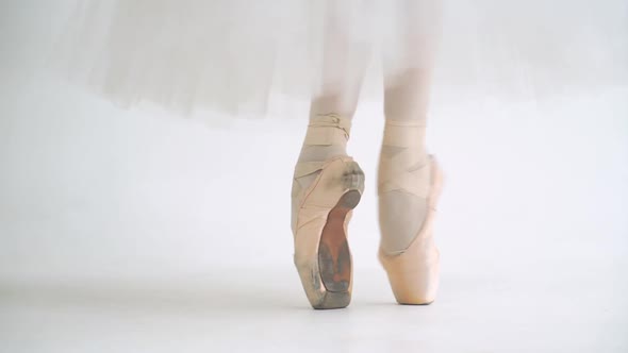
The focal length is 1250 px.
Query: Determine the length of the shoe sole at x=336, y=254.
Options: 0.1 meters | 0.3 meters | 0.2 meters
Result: 0.2 meters
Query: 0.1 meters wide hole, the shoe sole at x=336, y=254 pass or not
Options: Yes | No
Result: Yes
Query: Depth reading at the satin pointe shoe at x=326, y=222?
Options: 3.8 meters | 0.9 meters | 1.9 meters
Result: 1.9 meters
